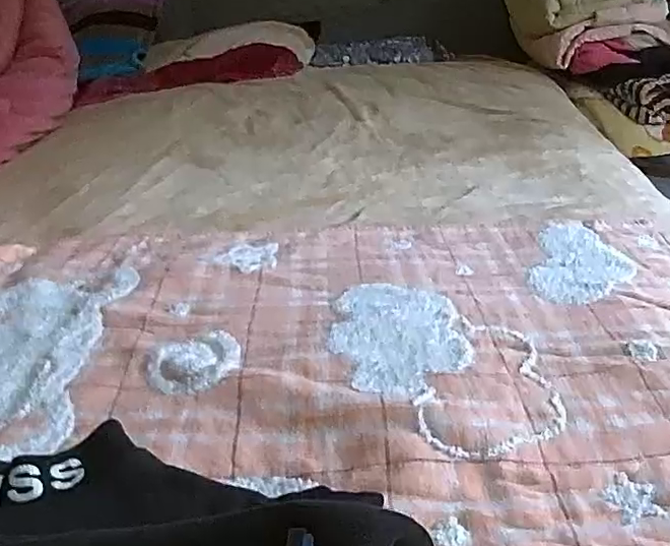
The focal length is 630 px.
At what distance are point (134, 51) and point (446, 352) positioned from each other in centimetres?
159.4

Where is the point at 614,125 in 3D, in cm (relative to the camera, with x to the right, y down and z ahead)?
(62.2, -35.7, 129.1)

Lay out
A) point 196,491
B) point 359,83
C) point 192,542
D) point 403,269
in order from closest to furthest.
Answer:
point 192,542
point 196,491
point 403,269
point 359,83

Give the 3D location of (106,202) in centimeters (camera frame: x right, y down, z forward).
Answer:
(-28.2, -9.5, 74.0)

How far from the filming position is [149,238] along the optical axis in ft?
1.976

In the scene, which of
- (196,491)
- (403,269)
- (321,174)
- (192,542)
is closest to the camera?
(192,542)

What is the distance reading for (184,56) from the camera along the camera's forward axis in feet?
5.387

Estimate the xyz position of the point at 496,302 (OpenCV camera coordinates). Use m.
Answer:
(0.117, 0.019, 0.441)

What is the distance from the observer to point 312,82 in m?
1.402

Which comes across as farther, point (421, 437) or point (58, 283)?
point (58, 283)

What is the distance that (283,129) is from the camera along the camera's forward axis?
100.5 centimetres

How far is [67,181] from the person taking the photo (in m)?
0.871

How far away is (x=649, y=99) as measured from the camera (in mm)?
1245

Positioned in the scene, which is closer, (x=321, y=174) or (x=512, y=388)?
(x=512, y=388)

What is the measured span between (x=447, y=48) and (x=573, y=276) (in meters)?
1.473

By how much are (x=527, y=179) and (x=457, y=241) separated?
0.208m

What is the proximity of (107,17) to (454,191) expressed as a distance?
1407 mm

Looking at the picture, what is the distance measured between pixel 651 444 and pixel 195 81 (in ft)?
4.969

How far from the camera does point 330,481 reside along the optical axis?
28.8 centimetres

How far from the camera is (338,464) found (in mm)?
298

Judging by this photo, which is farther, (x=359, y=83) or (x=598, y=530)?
(x=359, y=83)

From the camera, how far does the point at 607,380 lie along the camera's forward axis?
342 mm

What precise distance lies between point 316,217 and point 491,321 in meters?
0.267
